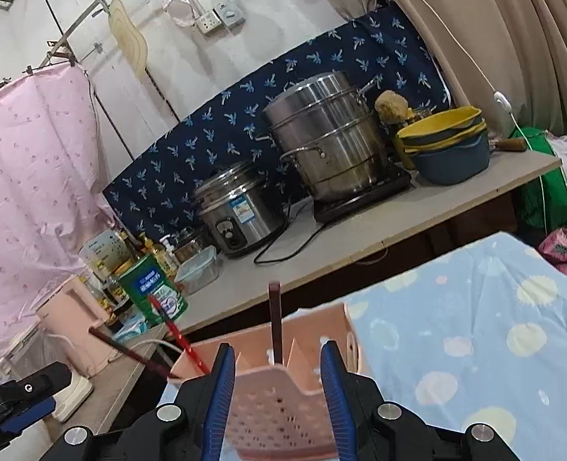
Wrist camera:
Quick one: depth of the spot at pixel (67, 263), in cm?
The spot at pixel (67, 263) sits about 98.2 centimeters away.
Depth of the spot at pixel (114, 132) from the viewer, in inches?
Roughly 50.3 inches from the viewpoint.
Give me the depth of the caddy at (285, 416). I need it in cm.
Looks like 24.9 centimeters.
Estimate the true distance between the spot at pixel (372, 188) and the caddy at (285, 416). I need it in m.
Close to 0.659 meters.
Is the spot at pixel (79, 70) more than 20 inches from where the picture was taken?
yes
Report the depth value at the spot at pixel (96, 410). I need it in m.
Maybe 0.493 meters.
